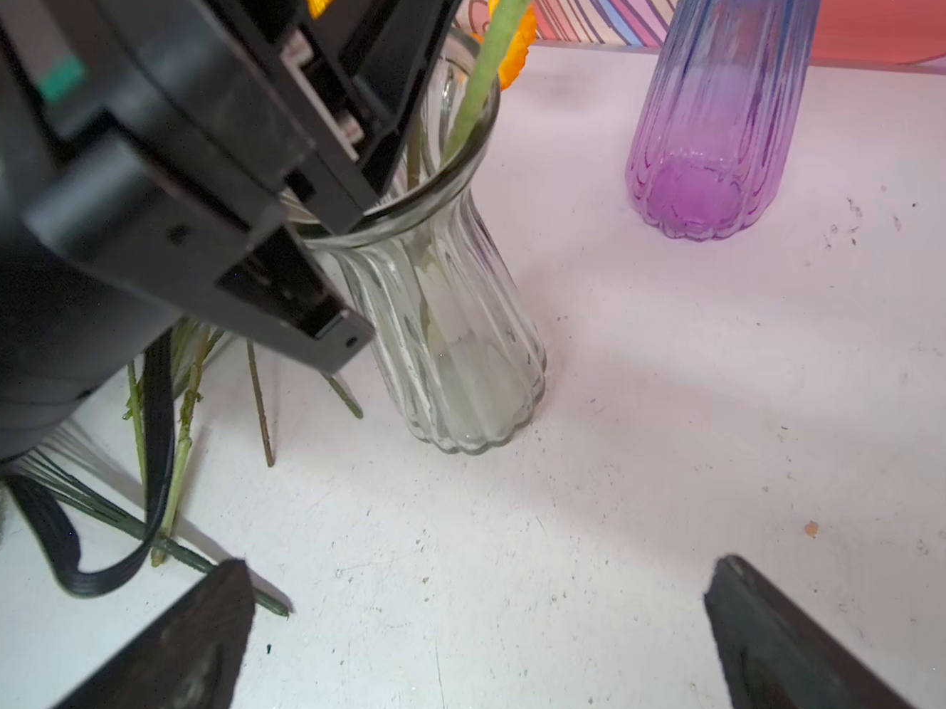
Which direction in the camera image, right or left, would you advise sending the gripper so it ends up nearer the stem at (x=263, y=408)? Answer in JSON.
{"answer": "left"}
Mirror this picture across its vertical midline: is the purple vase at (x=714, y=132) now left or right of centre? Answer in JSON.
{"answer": "left"}
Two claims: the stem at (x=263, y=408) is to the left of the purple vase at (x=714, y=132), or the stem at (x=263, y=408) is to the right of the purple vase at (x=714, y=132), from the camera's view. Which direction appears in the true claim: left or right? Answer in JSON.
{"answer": "left"}
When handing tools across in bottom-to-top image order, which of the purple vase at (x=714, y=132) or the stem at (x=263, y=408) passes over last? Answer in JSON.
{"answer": "the purple vase"}
